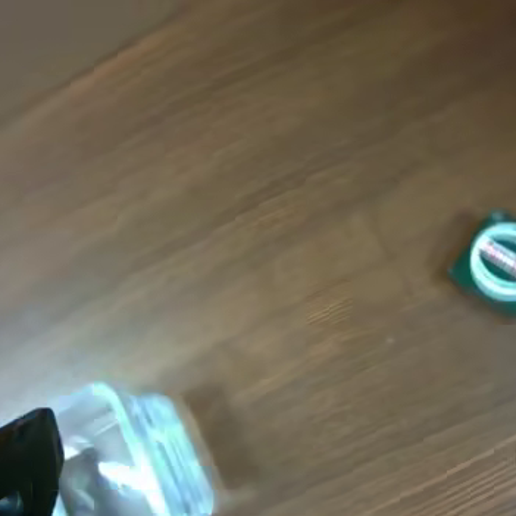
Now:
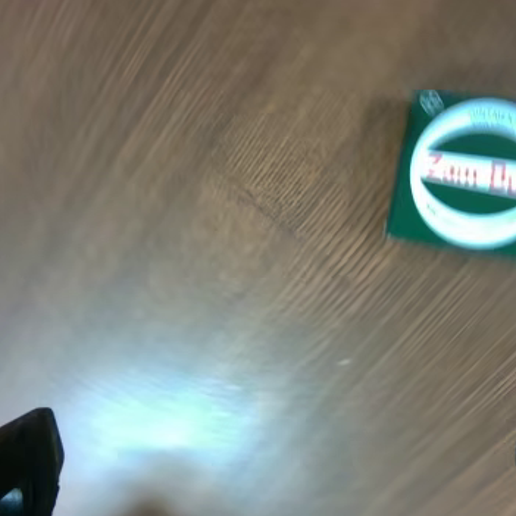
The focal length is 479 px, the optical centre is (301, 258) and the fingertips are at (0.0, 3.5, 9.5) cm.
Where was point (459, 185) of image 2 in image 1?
[496, 261]
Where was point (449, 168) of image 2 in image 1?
[494, 251]
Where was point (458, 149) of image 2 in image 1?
[503, 243]
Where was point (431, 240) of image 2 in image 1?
[471, 285]
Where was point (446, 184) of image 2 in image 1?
[490, 258]
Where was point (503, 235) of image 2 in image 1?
[509, 295]
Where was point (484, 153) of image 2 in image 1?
[514, 250]
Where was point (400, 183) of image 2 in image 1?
[467, 249]
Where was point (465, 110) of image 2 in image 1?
[513, 226]
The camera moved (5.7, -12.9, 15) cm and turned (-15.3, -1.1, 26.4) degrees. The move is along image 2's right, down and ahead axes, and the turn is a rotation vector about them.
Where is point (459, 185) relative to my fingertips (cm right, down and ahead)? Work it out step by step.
In image 1: (496, 261)
Lens distortion: small
Without the rotation = (496, 261) rotated by (15.3, 1.1, -26.4) degrees = (468, 37)
Shift in y = 37 − 185 = -148 px
Pixels from centre = 37 − 258 = -221 px
Depth = (focal length × move down − pixels from centre × move ahead) ÷ shift = (479 × (-12.9) − (-221) × 15) ÷ (-148) = (-6179.1 − (-3315)) ÷ (-148) = -2864.1 ÷ (-148) = 19.4 cm
Right of the camera = (x − centre x) × depth ÷ focal length = (459 − 301) × 19.4 ÷ 479 = 6.4 cm
Down from the camera = (y − centre y) × depth ÷ focal length = (185 − 258) × 19.4 ÷ 479 = -3.0 cm
Offset = (right, down, depth) − fingertips = (6.4, -3.0, 19.4) − (0.0, 3.5, 9.5) = (6.4, -6.5, 9.9) cm
Between the fingers? no
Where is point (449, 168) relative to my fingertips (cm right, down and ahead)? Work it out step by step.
In image 1: (494, 251)
Lens distortion: small
Without the rotation = (494, 251) rotated by (15.3, 1.1, -26.4) degrees = (462, 27)
Shift in y = 27 − 168 = -141 px
Pixels from centre = 27 − 258 = -231 px
Depth = (focal length × move down − pixels from centre × move ahead) ÷ shift = (479 × (-12.9) − (-231) × 15) ÷ (-141) = (-6179.1 − (-3465)) ÷ (-141) = -2714.1 ÷ (-141) = 19.2 cm
Right of the camera = (x − centre x) × depth ÷ focal length = (449 − 301) × 19.2 ÷ 479 = 5.9 cm
Down from the camera = (y − centre y) × depth ÷ focal length = (168 − 258) × 19.2 ÷ 479 = -3.6 cm
Offset = (right, down, depth) − fingertips = (5.9, -3.6, 19.2) − (0.0, 3.5, 9.5) = (5.9, -7.1, 9.7) cm
Between the fingers? no
